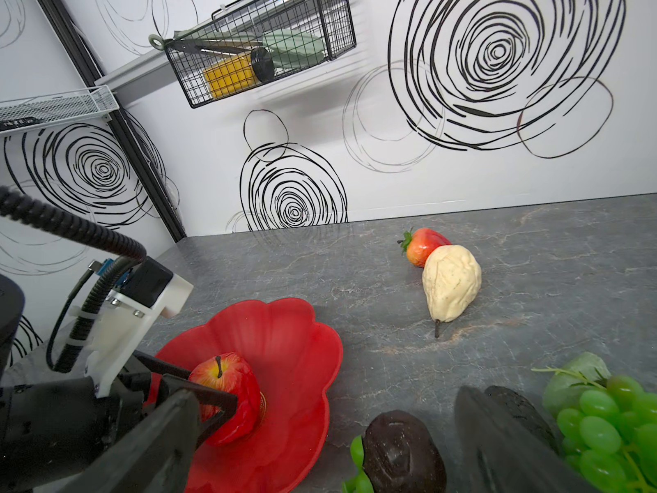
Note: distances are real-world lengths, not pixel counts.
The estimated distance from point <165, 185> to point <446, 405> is 92.7 centimeters.
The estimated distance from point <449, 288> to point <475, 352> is 6.7 centimeters.
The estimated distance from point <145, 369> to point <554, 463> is 25.1 centimeters.
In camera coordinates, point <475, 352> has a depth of 29.5 centimeters.
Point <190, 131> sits 73.7 centimeters from the camera.
